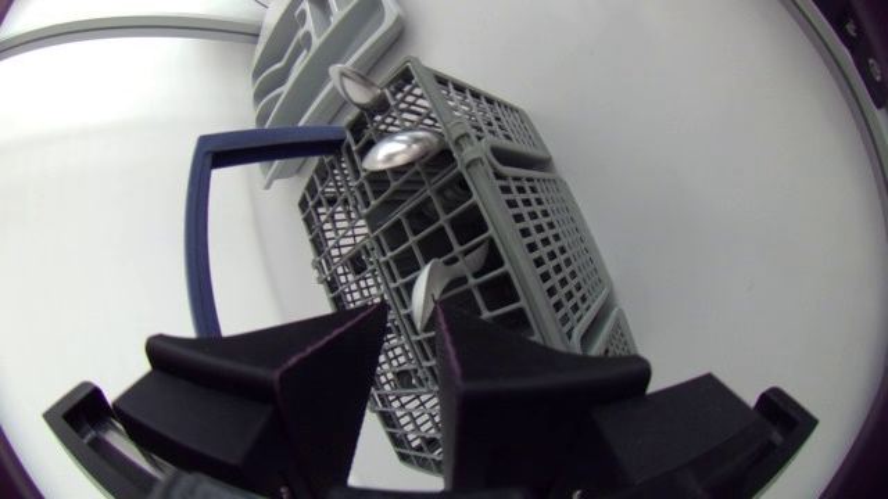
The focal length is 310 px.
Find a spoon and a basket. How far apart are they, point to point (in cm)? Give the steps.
Spoon: pixel (411, 144), depth ≈ 11.7 cm
Basket: pixel (390, 219), depth ≈ 15.5 cm
Difference across the image ≈ 3.1 cm
Depth difference = 15.5 − 11.7 = 3.8 cm
Distance = √(difference across the image² + depth difference²) = √(3.1² + 3.8²) = 4.9 cm
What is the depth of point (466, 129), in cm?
11.9
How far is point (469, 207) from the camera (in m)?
0.12
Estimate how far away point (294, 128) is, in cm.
15.2
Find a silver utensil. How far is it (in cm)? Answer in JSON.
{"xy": [362, 92], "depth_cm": 14.0}
